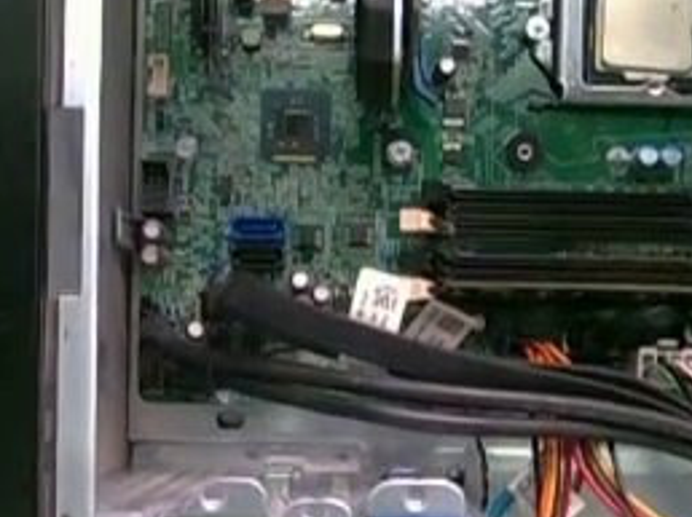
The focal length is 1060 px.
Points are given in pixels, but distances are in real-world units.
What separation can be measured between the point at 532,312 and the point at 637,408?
0.067 metres

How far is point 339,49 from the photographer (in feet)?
1.115

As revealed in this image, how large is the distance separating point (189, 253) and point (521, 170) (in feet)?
0.349

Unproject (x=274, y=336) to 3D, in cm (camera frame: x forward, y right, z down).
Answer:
(26.7, -1.8, 2.0)

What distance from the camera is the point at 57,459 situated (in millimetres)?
176

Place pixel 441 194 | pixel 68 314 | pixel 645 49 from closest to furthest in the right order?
1. pixel 68 314
2. pixel 441 194
3. pixel 645 49

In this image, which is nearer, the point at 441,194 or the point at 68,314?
the point at 68,314

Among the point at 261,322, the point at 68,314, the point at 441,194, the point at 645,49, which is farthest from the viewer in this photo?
the point at 645,49

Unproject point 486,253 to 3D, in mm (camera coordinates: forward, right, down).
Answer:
(327, 43, -1)

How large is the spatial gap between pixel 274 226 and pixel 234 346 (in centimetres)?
4.8

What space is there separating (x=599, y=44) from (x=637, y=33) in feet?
0.040

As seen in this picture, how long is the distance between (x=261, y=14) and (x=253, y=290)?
0.358 ft

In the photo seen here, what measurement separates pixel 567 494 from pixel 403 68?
125 mm

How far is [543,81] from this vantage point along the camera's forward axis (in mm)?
340

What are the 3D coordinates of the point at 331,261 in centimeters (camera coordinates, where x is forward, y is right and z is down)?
(33.1, -0.5, 0.1)

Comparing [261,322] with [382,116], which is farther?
[382,116]

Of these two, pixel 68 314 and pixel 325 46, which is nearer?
pixel 68 314

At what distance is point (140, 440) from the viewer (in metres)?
0.332

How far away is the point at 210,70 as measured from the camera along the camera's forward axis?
338mm

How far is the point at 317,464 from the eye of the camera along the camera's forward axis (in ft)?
1.049

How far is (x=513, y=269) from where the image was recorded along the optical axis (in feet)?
1.059

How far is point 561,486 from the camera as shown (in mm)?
269

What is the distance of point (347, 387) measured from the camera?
0.259 metres
